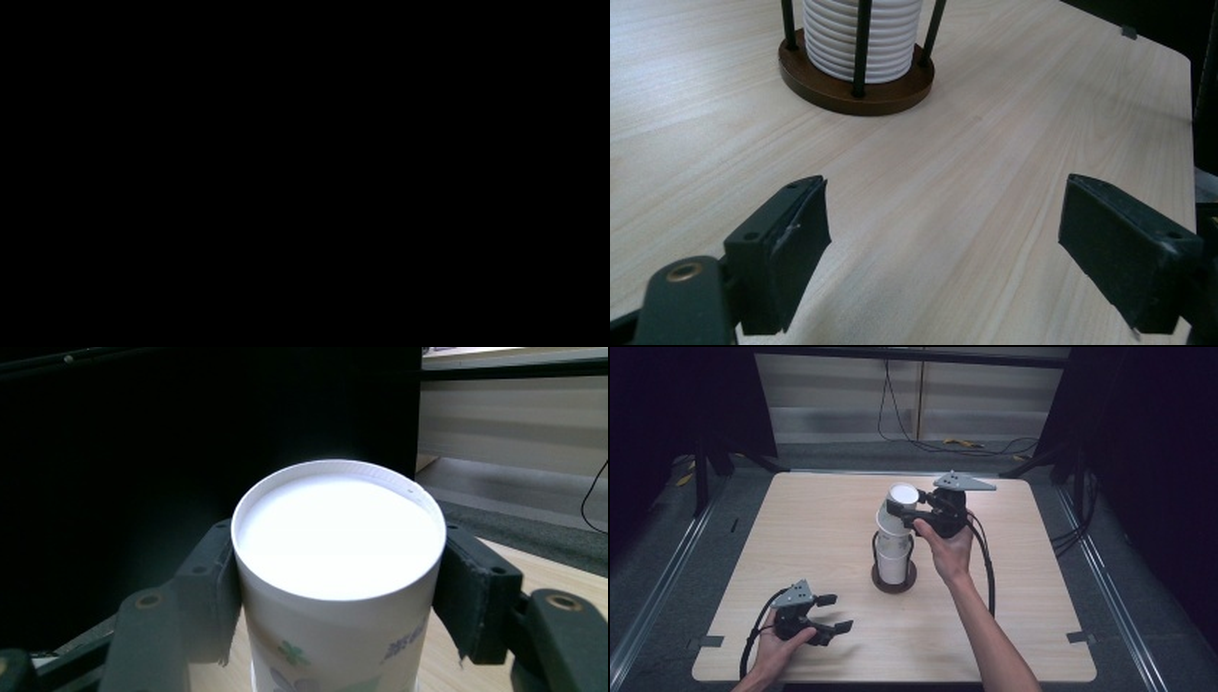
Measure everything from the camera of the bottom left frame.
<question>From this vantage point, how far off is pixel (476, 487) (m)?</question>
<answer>1.88 metres.</answer>
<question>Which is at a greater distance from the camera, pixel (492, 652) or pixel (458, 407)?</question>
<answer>Pixel (458, 407).</answer>
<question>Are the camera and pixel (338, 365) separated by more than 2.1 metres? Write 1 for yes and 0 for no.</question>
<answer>0</answer>
